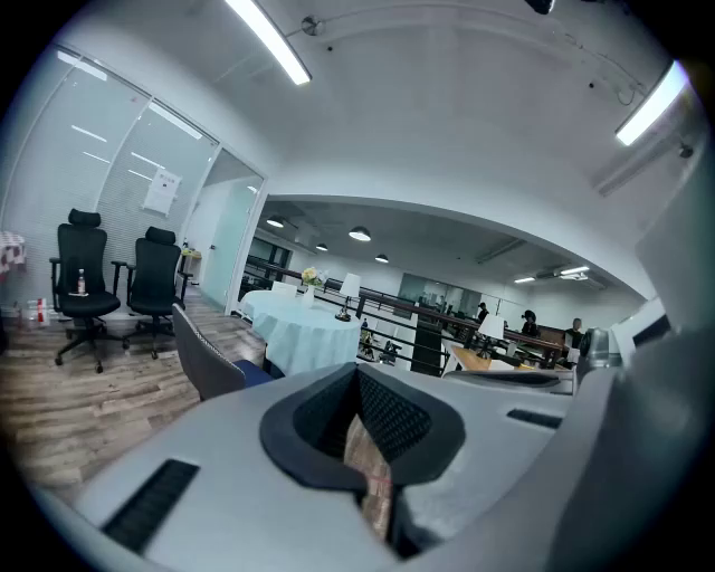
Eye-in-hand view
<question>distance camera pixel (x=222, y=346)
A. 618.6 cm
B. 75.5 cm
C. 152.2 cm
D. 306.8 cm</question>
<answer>C. 152.2 cm</answer>
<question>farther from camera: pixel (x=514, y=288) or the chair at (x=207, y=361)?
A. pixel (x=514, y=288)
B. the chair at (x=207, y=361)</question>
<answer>A. pixel (x=514, y=288)</answer>
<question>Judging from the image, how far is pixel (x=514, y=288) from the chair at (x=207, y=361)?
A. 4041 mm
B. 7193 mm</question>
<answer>B. 7193 mm</answer>
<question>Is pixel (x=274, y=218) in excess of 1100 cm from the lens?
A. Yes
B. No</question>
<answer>B. No</answer>
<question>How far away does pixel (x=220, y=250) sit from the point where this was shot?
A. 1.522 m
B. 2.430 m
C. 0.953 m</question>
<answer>B. 2.430 m</answer>
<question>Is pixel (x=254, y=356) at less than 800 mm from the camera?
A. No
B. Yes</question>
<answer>A. No</answer>
